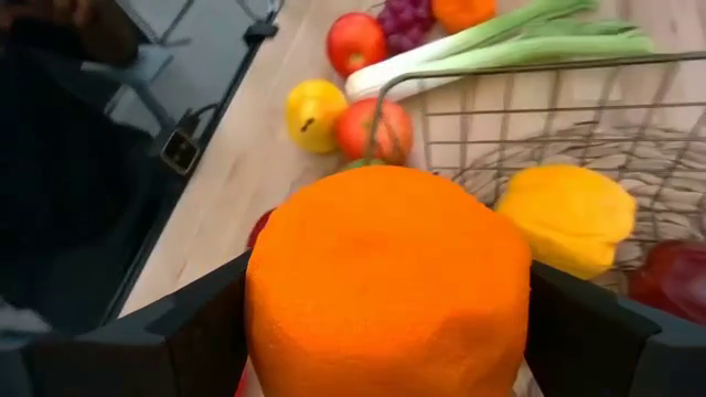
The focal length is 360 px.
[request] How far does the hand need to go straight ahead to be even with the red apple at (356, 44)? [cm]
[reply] approx. 34.5 cm
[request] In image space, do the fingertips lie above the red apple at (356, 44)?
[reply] no
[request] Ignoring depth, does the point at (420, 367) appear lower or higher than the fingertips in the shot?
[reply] lower
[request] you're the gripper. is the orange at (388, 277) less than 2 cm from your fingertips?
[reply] no
